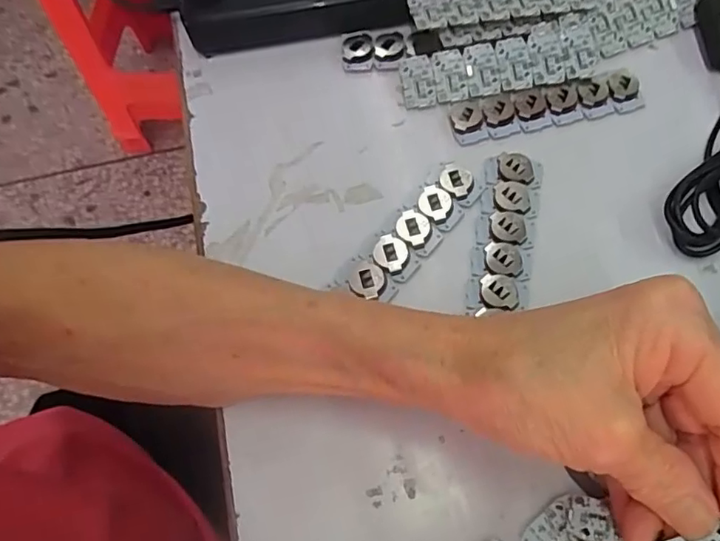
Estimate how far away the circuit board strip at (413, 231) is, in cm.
28.1
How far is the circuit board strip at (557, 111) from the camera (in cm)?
30.8
